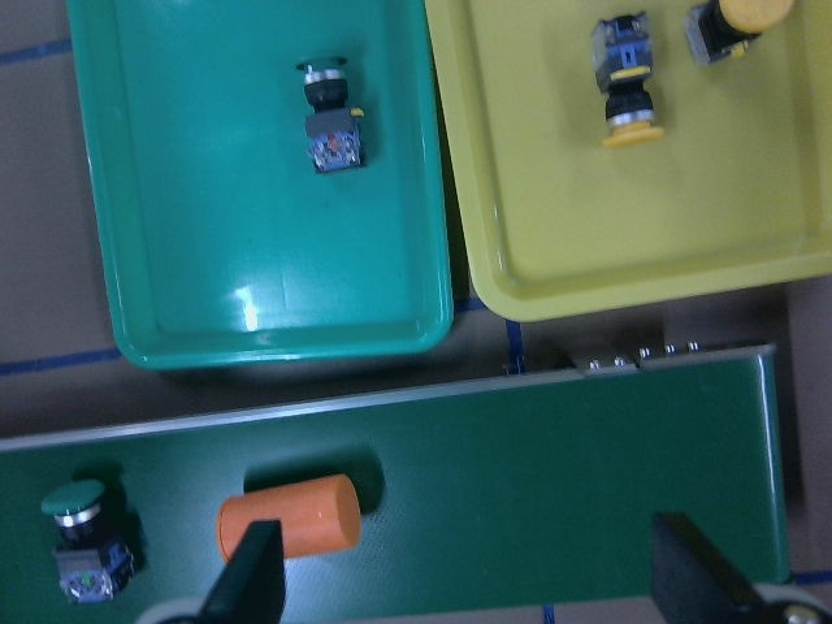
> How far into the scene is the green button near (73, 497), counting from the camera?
39.7 cm
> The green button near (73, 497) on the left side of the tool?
yes
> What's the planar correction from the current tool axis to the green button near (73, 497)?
left by 24.0 cm / down by 9.0 cm
